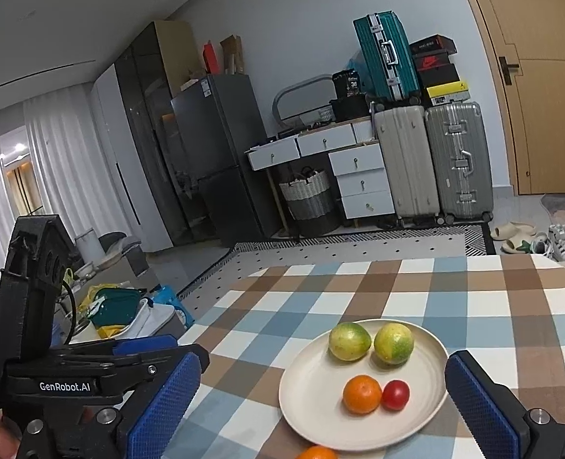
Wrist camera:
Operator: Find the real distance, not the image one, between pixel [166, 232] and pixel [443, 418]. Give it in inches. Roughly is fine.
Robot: 147 inches
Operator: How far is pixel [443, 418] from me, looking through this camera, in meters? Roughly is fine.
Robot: 0.22 meters
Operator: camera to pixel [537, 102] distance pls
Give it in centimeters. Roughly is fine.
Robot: 171 centimeters
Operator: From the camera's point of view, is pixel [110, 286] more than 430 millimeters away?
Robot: yes
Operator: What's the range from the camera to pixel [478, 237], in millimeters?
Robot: 1581 millimeters
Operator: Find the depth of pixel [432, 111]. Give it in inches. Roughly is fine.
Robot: 67 inches
